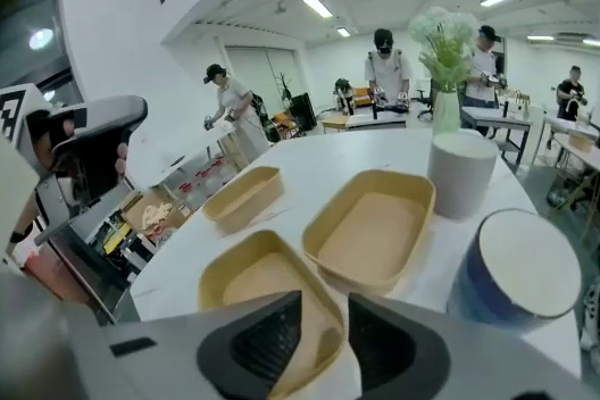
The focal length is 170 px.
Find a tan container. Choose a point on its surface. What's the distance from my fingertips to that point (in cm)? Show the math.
Where the fingertips would meet: pixel (313, 291), depth ≈ 10.7 cm
Tan container: pixel (365, 235), depth ≈ 21.7 cm
Forward = object depth - fingertip depth = 21.7 - 10.7 = 11.0 cm
Right of the fingertips ≈ 6.0 cm
Down from the fingertips ≈ -2.2 cm
Straight-line distance = √(forward² + right² + down²) = √(11.0² + 6.0² + (-2.2)²) = 12.7 cm
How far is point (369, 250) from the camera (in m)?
0.199
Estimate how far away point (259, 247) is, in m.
0.216
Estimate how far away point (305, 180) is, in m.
0.364
